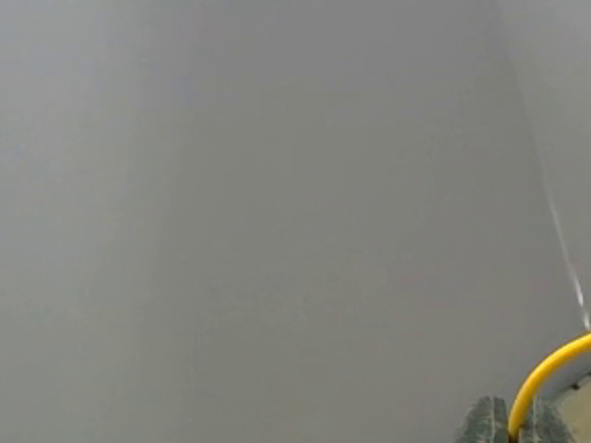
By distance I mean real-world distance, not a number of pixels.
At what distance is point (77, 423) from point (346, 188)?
12.55 inches

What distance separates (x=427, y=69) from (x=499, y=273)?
0.775 feet

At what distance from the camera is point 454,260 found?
946 millimetres

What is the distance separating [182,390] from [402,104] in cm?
34.1

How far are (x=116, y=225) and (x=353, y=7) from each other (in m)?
0.29

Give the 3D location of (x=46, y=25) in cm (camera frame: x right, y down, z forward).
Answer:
(-18.1, -14.6, 76.8)

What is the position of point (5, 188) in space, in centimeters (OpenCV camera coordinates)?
(-21.6, -2.2, 77.5)

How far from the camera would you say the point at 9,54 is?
2.499 feet

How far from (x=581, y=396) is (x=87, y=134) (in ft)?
1.88

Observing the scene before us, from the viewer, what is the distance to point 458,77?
0.91 meters

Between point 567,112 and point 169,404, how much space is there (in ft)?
1.54

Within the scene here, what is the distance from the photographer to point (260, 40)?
2.724ft

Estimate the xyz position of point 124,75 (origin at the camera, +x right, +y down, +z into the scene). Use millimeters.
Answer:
(-130, -115, 794)

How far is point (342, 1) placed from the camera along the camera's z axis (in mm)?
852

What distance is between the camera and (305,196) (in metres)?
0.87

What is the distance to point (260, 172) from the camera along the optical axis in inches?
33.49

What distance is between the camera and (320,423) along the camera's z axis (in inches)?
35.97

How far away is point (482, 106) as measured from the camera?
0.93 metres
